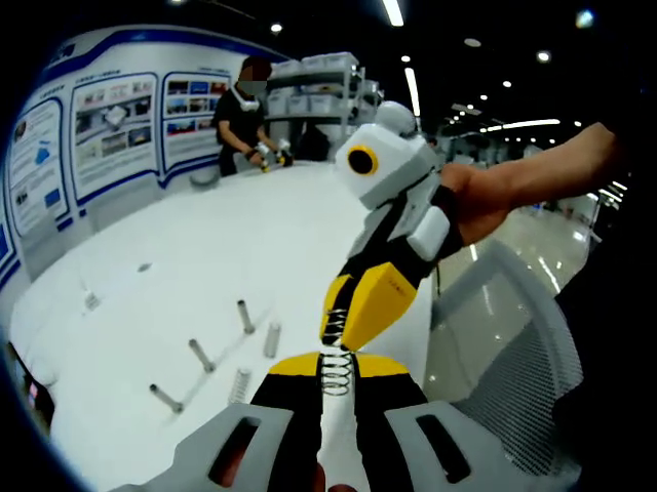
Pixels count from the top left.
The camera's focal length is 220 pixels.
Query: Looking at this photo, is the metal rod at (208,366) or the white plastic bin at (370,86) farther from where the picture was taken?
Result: white plastic bin
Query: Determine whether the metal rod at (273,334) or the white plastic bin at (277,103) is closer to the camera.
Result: metal rod
